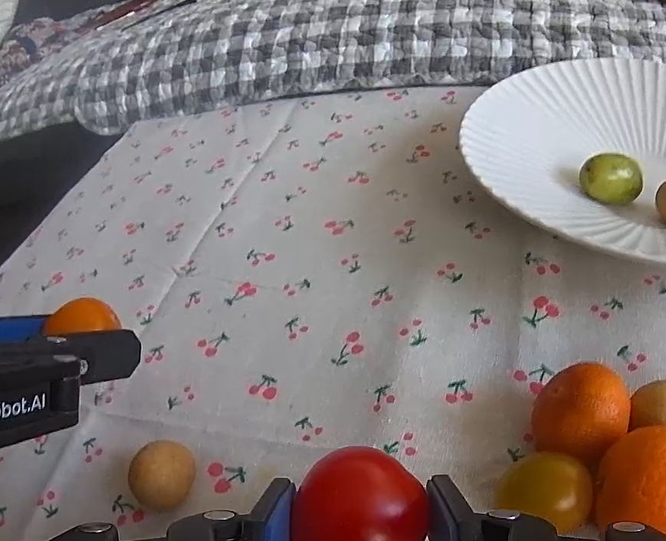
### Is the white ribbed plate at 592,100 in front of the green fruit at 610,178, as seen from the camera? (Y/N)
N

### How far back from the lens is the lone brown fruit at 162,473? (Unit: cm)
20.2 cm

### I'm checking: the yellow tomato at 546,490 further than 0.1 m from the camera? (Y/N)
Y

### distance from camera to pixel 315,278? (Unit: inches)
11.5 in

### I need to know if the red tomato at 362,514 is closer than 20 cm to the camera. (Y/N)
Y

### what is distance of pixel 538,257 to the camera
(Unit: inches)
10.3 in

